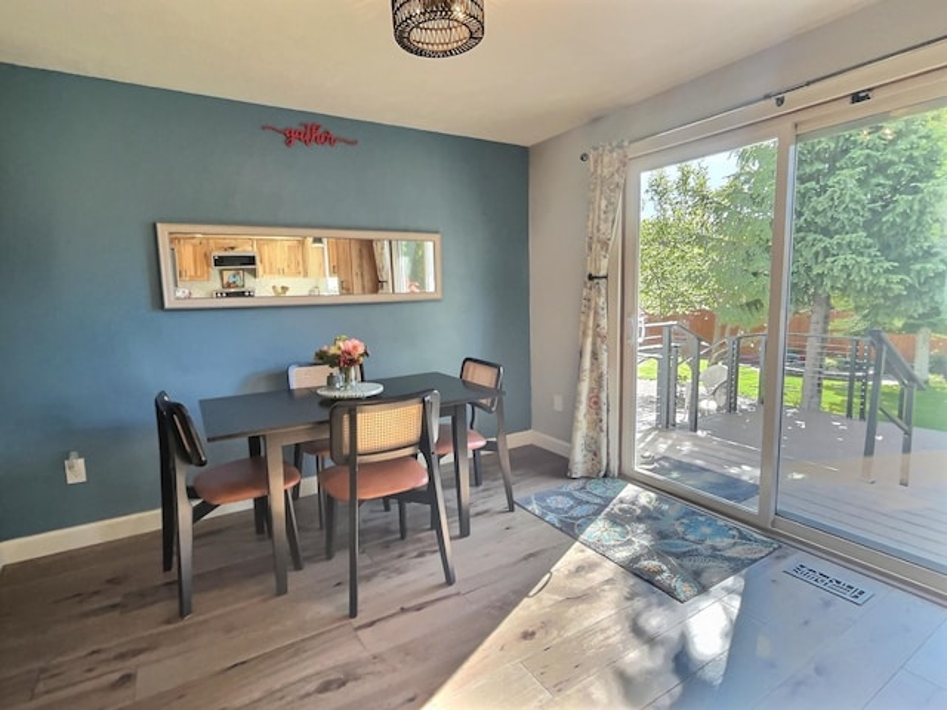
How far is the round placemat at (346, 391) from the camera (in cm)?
259.6
